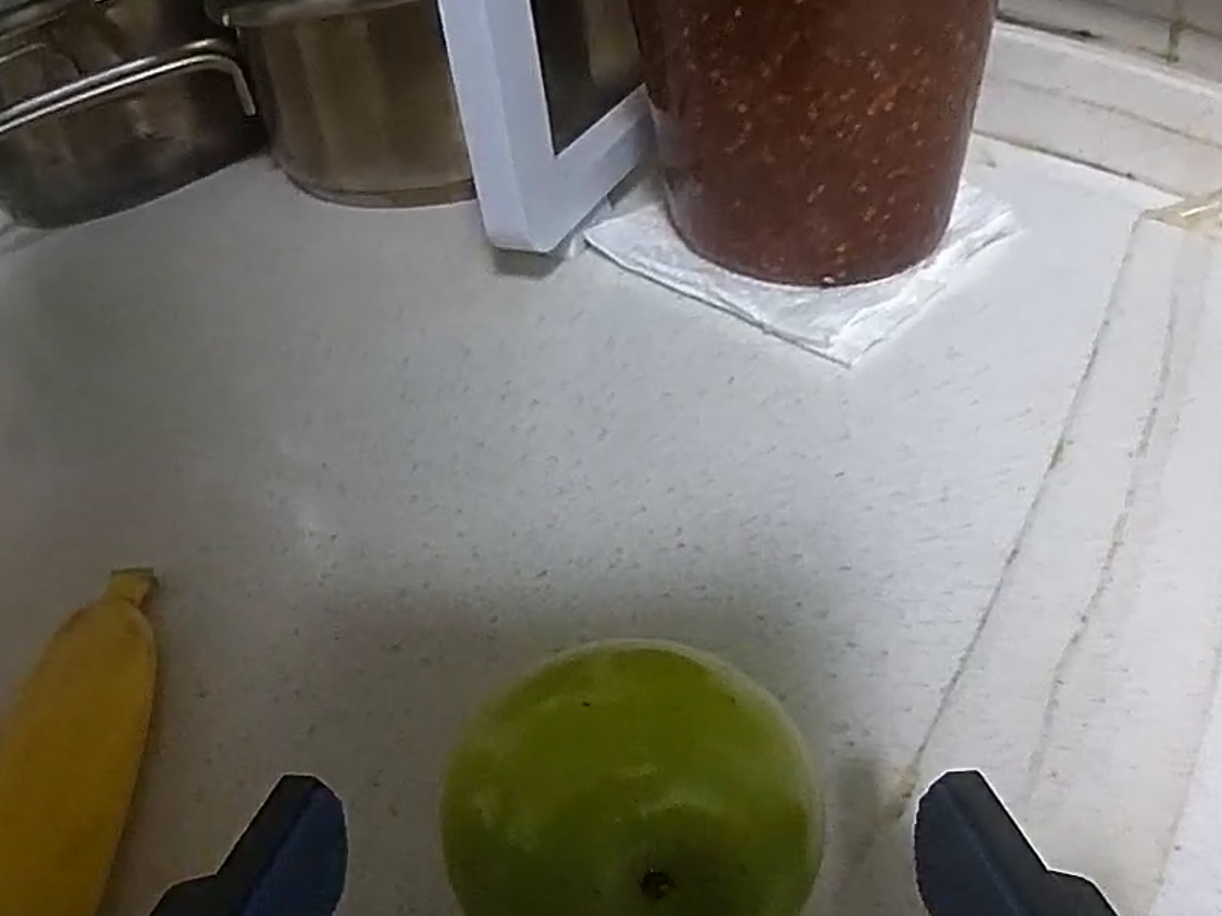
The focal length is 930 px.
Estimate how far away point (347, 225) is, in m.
0.301
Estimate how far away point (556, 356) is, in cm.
23.7
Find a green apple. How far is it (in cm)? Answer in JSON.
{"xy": [627, 814], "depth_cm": 10.5}
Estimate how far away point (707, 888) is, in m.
0.107
